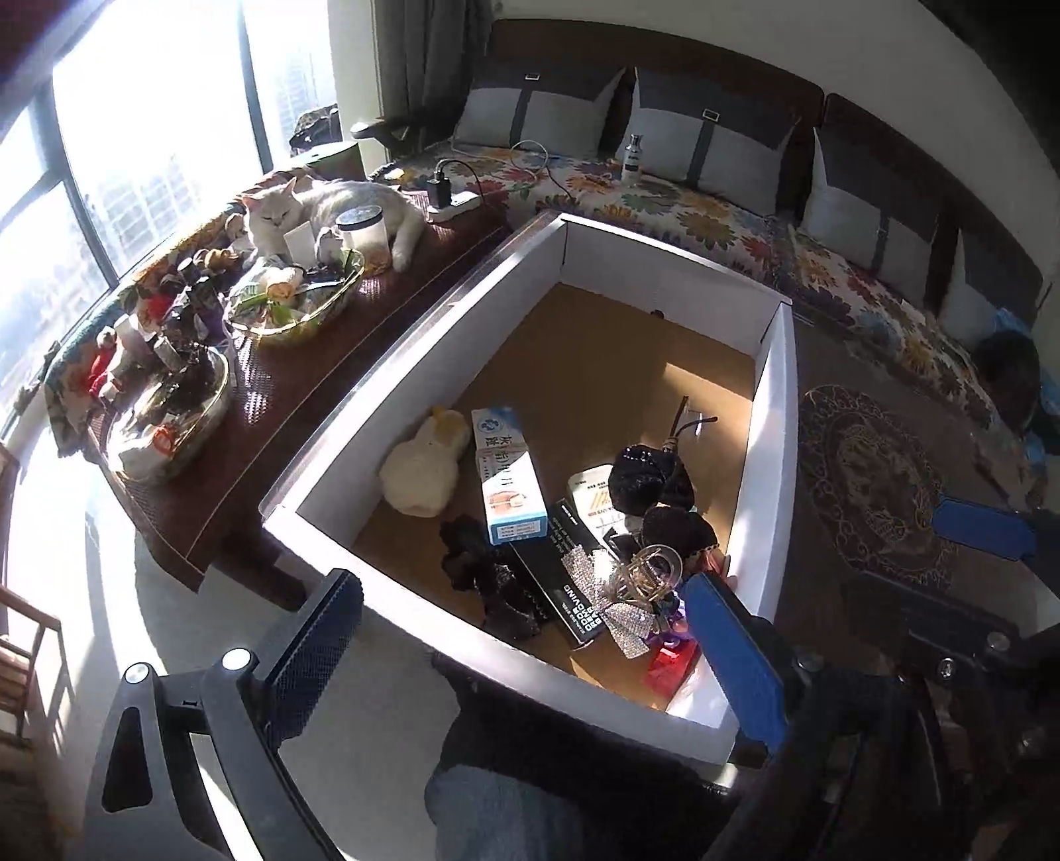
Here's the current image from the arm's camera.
* **camera-to-small white bottle @ <631, 165> distance (mm):** 916
* **the box @ <517, 515> physical width (mm):** 41
